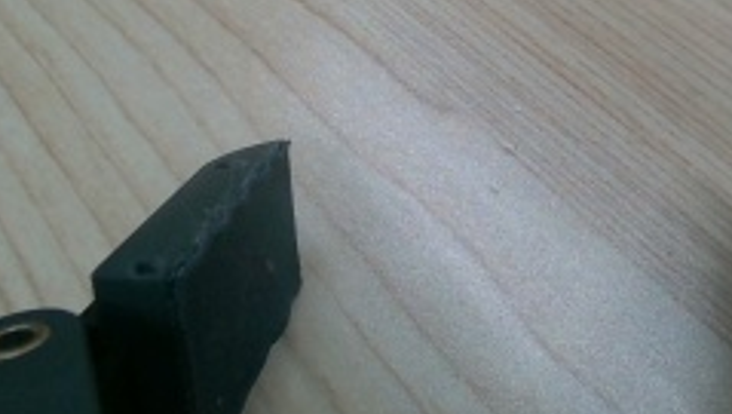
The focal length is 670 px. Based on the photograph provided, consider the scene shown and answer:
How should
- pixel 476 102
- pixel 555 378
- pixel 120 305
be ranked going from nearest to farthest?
pixel 120 305 < pixel 555 378 < pixel 476 102

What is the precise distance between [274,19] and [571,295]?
7.7 centimetres

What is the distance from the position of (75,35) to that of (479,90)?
7.9 centimetres

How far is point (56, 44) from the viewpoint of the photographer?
0.446 ft

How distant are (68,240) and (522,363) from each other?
0.247ft

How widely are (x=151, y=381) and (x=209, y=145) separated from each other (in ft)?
0.198

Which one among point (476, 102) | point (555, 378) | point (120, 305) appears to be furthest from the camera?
point (476, 102)

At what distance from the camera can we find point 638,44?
11.7 centimetres

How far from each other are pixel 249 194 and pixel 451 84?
0.176 feet

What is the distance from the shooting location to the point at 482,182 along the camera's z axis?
4.35 inches

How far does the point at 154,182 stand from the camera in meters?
0.120

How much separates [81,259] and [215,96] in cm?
3.5

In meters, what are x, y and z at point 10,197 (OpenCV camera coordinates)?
(-0.059, -0.002, 0.123)

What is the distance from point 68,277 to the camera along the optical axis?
11.5 centimetres

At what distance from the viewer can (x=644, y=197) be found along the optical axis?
0.105m

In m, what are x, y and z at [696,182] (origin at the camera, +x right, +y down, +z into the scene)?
(0.055, -0.004, 0.104)

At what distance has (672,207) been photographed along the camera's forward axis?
10.3cm

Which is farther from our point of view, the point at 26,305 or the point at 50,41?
the point at 50,41

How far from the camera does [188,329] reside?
0.217 feet

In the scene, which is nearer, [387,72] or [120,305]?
[120,305]

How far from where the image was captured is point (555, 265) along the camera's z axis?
0.103m

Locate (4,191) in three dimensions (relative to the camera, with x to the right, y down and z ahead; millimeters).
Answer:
(-60, -3, 123)

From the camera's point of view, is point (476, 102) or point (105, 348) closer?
point (105, 348)
